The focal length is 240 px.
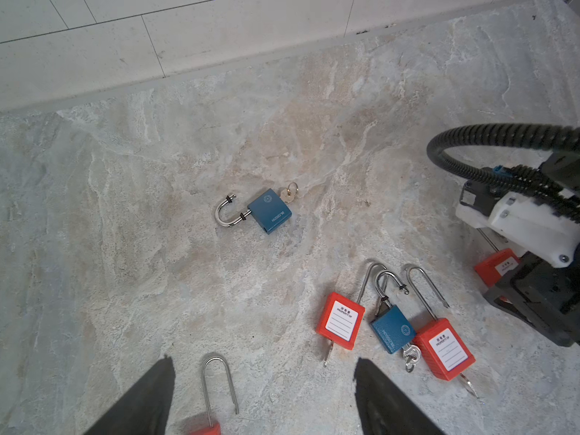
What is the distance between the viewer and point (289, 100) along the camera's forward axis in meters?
0.394

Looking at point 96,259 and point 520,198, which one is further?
point 96,259

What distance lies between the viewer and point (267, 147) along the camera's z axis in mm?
360

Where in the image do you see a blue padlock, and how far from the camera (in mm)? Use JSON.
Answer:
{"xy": [270, 211], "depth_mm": 307}

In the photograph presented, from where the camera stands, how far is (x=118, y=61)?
36.6 centimetres

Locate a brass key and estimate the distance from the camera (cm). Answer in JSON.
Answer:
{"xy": [288, 194], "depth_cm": 32.6}

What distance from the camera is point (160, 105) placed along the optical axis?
367mm

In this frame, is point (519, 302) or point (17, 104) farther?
point (17, 104)

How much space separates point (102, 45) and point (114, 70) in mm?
35

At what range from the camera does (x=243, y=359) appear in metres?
0.258

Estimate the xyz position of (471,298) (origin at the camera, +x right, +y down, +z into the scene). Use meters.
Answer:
(0.214, 0.092, 0.313)

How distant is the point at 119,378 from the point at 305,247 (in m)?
0.251

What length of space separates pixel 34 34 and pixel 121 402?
470 mm

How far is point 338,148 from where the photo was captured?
0.371 metres

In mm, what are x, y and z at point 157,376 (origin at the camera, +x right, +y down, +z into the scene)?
(-43, 48, 72)

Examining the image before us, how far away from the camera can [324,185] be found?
347 millimetres

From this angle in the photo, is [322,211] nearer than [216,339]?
No

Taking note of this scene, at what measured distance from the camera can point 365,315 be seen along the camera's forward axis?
29.2 centimetres

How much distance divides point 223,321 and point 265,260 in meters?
0.083
